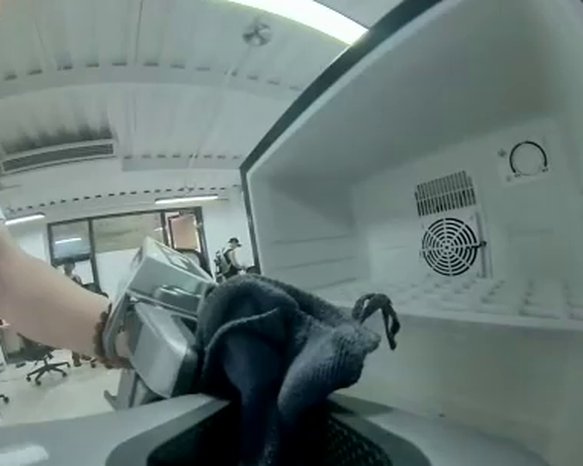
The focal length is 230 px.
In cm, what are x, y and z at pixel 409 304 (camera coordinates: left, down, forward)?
(-11.2, 6.4, 19.8)

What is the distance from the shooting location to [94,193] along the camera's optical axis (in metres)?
3.621

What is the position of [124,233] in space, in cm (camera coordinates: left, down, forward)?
(327.9, -11.5, 397.4)

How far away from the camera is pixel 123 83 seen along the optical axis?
159.0 cm

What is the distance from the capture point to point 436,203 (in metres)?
0.317

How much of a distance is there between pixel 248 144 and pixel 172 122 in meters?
1.285

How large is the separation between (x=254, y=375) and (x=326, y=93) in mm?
221

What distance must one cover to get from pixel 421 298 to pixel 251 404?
0.201 meters

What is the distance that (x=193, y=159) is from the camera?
3675mm

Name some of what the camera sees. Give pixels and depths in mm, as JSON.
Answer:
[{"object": "cloth", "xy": [271, 396], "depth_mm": 80}]

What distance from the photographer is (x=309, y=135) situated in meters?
0.255

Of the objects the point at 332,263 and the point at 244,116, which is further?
the point at 244,116

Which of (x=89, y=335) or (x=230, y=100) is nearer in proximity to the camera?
(x=89, y=335)

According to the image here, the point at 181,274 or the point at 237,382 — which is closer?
the point at 237,382

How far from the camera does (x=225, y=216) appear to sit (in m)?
4.704

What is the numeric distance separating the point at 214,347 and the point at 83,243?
536.6 centimetres

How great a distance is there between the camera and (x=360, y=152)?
30.9cm

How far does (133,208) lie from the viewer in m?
4.109
